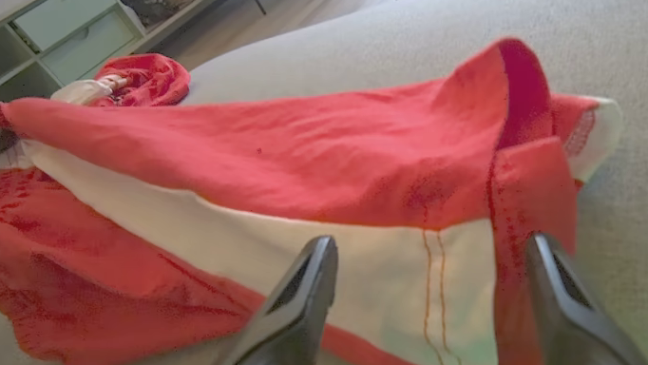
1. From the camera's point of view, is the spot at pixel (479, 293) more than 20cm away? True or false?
false
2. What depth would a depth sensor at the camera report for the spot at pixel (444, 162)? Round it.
11cm
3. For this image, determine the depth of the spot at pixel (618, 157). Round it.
15cm
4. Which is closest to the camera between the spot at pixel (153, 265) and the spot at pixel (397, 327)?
the spot at pixel (397, 327)
